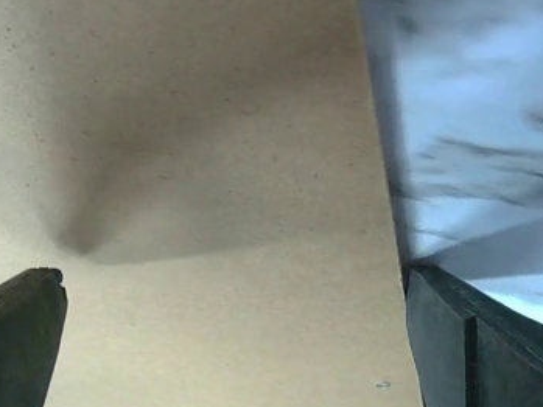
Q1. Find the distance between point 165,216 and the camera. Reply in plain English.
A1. 137 mm, roughly.

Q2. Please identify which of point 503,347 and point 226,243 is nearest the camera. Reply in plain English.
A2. Point 503,347 is nearer.

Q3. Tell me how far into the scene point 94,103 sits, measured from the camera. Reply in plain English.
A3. That's 109 mm.

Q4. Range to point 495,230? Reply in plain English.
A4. Estimated at 125 mm.

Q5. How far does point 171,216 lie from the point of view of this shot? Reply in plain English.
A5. 137 mm, roughly.

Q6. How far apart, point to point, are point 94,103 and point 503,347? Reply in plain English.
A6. That's roughly 79 mm.

